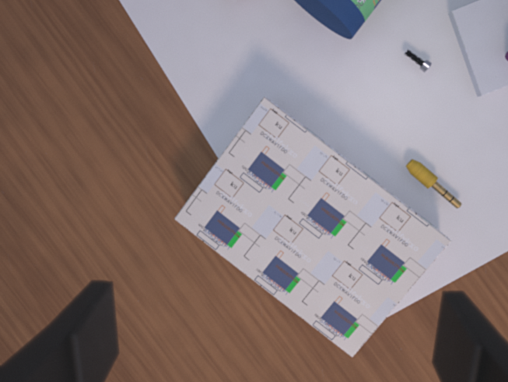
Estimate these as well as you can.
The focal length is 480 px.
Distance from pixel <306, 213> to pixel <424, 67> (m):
0.15 m
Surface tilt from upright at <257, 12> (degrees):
90 deg
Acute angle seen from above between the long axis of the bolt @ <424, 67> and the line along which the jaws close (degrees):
34 deg
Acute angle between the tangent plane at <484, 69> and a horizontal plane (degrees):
0 deg
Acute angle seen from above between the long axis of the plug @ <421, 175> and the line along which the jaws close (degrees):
39 deg
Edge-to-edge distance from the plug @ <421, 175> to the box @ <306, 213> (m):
0.02 m
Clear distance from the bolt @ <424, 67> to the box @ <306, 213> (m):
0.09 m
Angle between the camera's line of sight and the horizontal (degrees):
79 deg
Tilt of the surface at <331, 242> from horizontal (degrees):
0 deg
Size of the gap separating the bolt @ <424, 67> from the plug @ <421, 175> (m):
0.07 m
